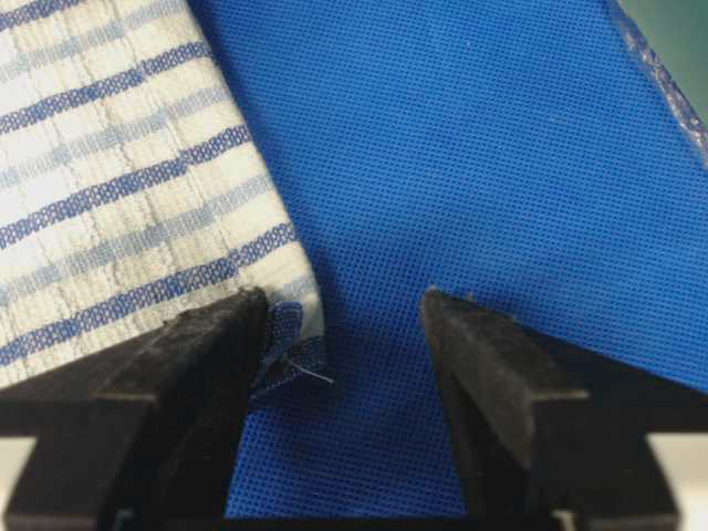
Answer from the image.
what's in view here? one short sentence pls A striped cloth, a blue textured surface, a green area in the top right corner and two dark gripper fingers.
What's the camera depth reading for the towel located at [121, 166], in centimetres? ~16.4 centimeters
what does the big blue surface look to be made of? Woven synthetic mesh fabric
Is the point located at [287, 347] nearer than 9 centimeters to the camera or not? no
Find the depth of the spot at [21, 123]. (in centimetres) ~16.6 centimeters
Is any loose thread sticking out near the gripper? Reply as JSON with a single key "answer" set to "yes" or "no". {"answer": "yes"}
